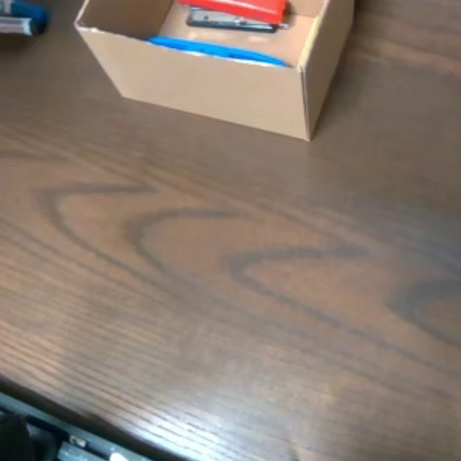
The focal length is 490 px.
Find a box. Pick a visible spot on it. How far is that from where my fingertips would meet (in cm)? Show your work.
Where the fingertips would meet: pixel (255, 448), depth ≈ 9.5 cm
Box: pixel (262, 97), depth ≈ 38.9 cm
Ahead = object depth - fingertip depth = 38.9 - 9.5 = 29.4 cm
Right of the fingertips ≈ 0.5 cm
Down from the fingertips ≈ -17.2 cm
Total distance = sqrt(ahead^2 + right^2 + down^2) = sqrt(29.4^2 + 0.5^2 + (-17.2)^2) = 34.1 cm
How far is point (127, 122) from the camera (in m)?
0.47
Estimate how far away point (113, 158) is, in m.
0.46
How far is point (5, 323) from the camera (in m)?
0.43
